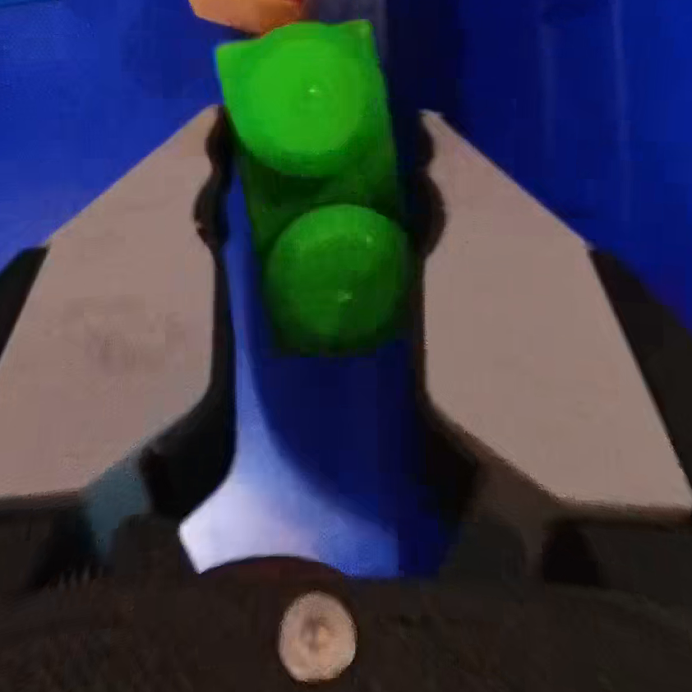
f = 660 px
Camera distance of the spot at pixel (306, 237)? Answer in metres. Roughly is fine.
about 0.10 m
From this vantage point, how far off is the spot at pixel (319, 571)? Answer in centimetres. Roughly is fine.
about 21 cm
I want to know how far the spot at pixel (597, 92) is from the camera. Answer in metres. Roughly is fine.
about 0.12 m
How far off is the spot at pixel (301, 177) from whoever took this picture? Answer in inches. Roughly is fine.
about 4 in
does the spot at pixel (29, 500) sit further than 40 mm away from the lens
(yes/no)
yes
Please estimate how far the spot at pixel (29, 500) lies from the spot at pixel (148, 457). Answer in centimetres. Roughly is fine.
about 1 cm
